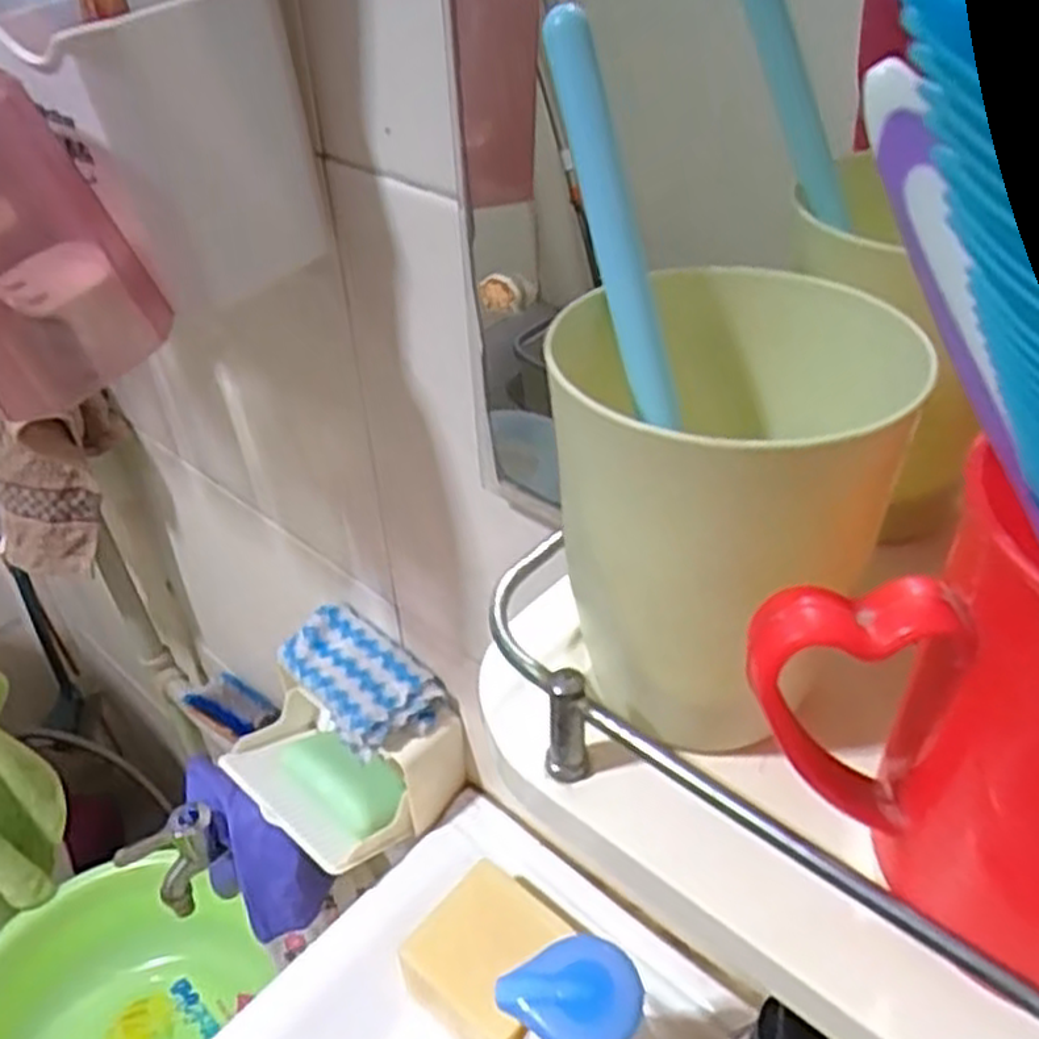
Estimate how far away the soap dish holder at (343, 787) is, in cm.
55.4
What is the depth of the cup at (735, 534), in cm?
22.2
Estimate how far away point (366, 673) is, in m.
0.510
